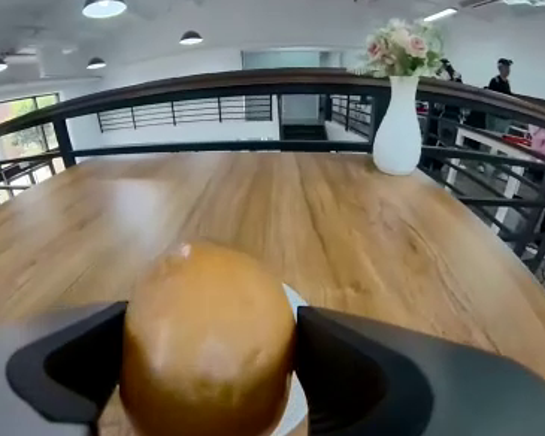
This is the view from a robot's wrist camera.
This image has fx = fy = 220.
> Please give distance of the point at (227,154) from the black railing located at (178,94). Answer in millimetres. Format: JSON
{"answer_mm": 275}
> Give me the depth of the black railing located at (178,94). Answer in millimetres. Format: JSON
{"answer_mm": 612}
> Which one is more distant from the lens: the point at (227,154) or the point at (393,61)? Format: JSON
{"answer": "point at (227,154)"}
> Looking at this photo, is the point at (293,81) or the point at (82,55) farther from where the picture was taken? Format: JSON
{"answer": "point at (82,55)"}
